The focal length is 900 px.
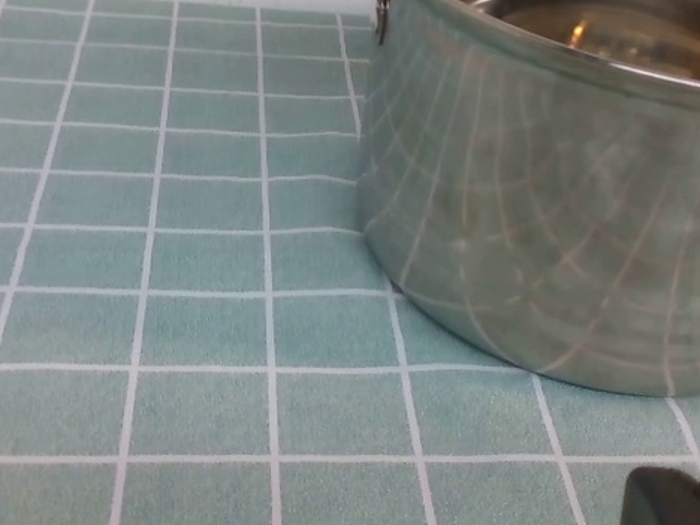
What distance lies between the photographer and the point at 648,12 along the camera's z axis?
0.467 m

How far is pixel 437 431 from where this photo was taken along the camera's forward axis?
12.73 inches

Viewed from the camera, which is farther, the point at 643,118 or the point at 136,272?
the point at 136,272

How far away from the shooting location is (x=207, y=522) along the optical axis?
282 mm

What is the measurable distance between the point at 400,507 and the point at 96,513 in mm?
97

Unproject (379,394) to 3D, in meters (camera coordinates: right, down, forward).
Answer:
(0.011, 0.049, 0.334)

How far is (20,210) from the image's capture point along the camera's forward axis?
40.0cm

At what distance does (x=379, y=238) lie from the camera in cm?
38.4

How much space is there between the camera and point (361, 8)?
61.8cm

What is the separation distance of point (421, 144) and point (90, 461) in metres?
0.159

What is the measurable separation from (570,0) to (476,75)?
203mm

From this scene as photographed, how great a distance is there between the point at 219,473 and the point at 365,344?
0.085 metres

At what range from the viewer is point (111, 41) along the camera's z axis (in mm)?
539

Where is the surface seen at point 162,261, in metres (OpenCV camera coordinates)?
(-0.080, -0.001, 0.383)

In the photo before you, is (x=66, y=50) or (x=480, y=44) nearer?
(x=480, y=44)

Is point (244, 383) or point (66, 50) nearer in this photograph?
point (244, 383)

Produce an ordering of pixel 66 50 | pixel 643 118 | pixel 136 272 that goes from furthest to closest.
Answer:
pixel 66 50
pixel 136 272
pixel 643 118

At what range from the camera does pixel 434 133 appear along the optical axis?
32.2cm

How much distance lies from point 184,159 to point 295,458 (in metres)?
0.195

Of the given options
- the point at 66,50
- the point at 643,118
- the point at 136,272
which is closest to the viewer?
the point at 643,118

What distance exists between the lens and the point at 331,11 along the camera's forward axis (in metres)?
0.615

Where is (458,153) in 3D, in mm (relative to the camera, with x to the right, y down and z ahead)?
(38, -38, 316)

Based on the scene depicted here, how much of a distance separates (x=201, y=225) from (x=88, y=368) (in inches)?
3.92
